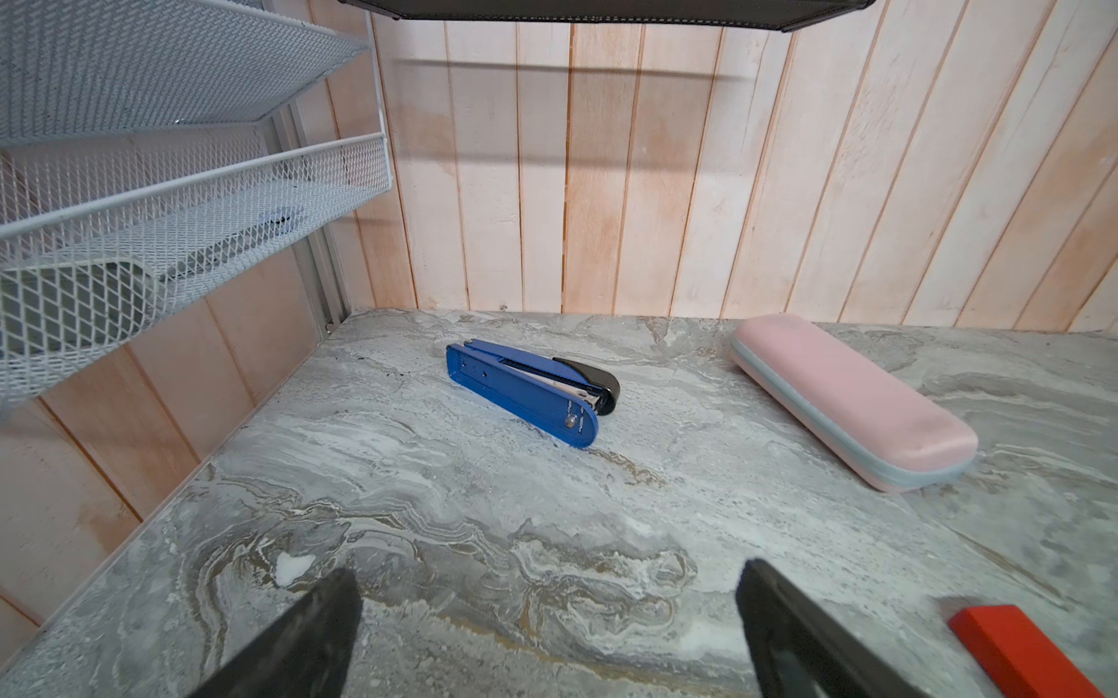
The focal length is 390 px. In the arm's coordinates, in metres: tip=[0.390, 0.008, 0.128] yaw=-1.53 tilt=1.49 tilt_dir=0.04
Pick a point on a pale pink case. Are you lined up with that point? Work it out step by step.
Pale pink case: pixel (852, 399)
Going straight down, the gripper lands: below the image
Error right in the image ≈ 0.212 m
Error up in the image ≈ 0.160 m
Image right, in the arm's axes = (cos(yaw), sin(yaw)) = (cos(-1.53), sin(-1.53)) = (0.041, -0.999)
Image up, in the arm's axes = (-sin(yaw), cos(yaw)) = (0.999, 0.041)
Move = error right × image right + error up × image up = 0.212 × (0.041, -0.999) + 0.160 × (0.999, 0.041) = (0.169, -0.205) m
Goal = tip + move = (0.390, 0.008) + (0.169, -0.205) = (0.559, -0.197) m
Distance to move = √(0.169² + (-0.205)²) = 0.266 m
Lined up (within 0.02 m)? 0.266 ≥ 0.02, so no
